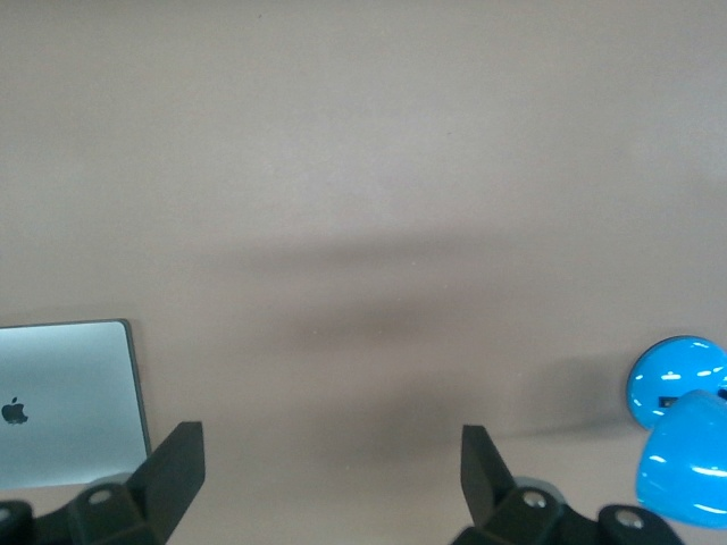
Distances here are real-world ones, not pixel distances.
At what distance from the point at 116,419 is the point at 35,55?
1.427 feet

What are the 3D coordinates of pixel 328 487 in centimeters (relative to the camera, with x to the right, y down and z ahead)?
(-5.0, 28.5, 58.3)

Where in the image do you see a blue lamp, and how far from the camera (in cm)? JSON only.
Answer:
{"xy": [680, 426], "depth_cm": 34.7}

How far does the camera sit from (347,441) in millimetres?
573

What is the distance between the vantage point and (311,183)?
1.697ft

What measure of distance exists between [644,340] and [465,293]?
246 millimetres

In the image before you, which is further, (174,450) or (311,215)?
(311,215)

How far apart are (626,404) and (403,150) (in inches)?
17.42

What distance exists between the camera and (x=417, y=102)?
1.660ft

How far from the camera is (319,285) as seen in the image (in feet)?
1.764

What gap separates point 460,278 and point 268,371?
0.267m

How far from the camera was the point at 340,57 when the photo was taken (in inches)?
19.50

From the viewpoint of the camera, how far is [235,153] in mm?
509

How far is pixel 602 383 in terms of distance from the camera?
0.572 metres

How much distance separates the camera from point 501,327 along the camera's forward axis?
0.554m

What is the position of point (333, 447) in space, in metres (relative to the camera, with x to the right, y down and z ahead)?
(-0.043, 0.228, 0.574)
